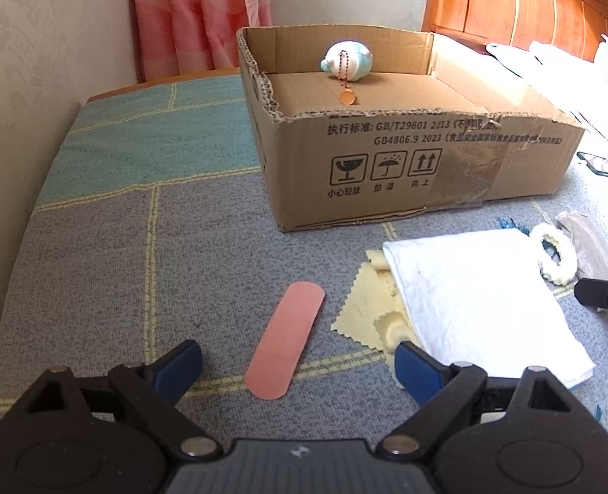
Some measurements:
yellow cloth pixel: [366, 314]
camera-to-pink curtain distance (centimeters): 60.9
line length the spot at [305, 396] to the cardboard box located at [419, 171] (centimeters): 13.8
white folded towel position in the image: [483, 296]
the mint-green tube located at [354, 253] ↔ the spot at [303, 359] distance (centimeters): Can't see any mint-green tube
